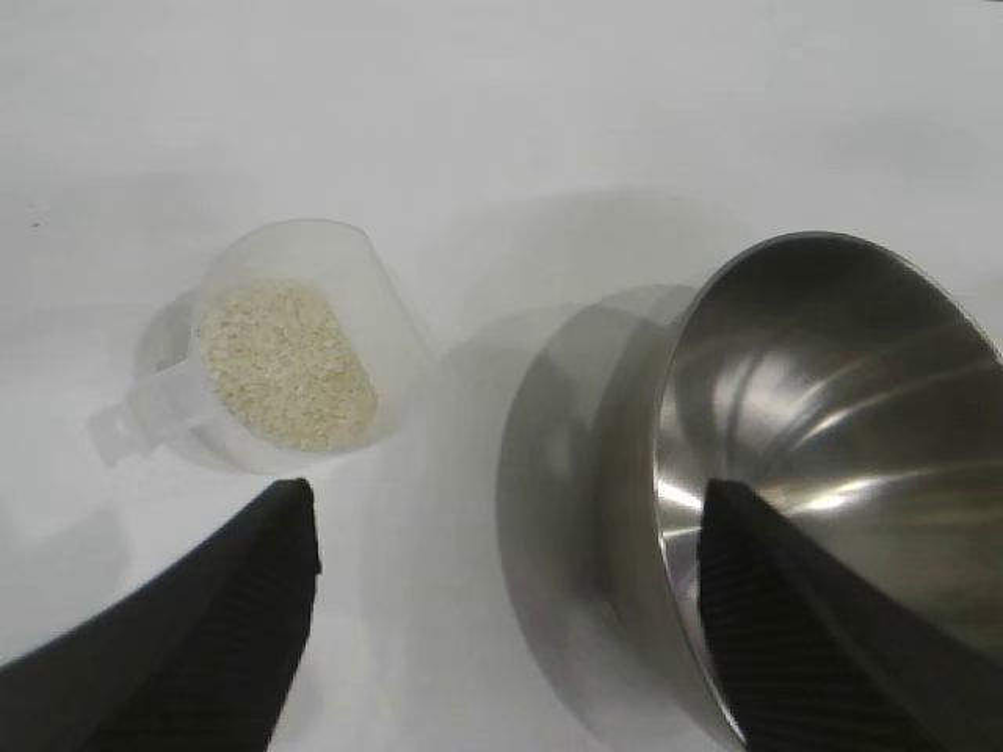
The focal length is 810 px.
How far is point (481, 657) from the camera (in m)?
0.30
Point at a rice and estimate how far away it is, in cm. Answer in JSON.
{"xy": [287, 372], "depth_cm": 25.9}
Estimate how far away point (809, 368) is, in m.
0.37
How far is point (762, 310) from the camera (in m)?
0.35
